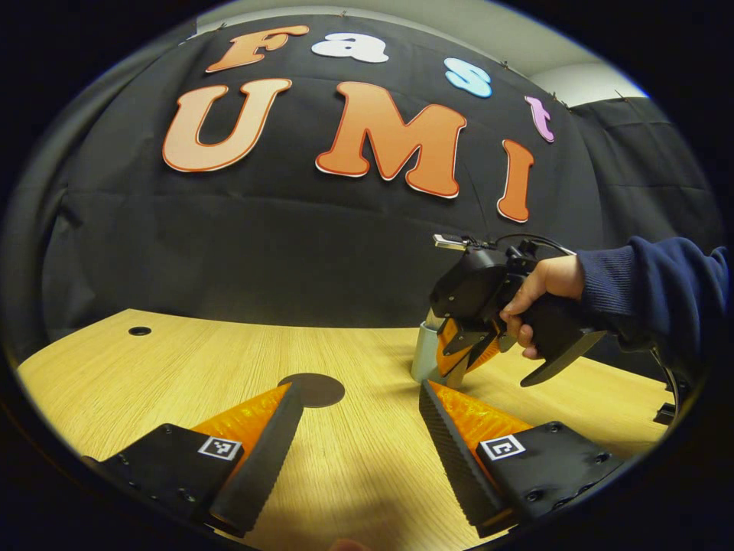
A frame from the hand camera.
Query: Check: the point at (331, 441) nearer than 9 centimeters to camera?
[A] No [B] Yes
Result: [A]
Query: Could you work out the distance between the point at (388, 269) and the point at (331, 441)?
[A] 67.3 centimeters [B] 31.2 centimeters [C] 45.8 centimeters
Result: [C]
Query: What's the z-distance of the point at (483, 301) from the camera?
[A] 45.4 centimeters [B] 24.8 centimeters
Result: [B]
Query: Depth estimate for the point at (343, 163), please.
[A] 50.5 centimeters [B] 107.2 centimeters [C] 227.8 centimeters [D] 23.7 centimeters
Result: [A]
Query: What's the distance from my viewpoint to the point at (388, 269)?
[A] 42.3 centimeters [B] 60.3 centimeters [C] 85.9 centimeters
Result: [B]
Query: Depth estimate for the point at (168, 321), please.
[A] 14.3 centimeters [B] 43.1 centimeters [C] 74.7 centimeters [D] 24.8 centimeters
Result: [B]
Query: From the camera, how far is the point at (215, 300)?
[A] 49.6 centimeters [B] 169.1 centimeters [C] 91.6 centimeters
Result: [A]
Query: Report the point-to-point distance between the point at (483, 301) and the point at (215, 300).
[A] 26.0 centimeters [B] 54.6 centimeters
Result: [B]
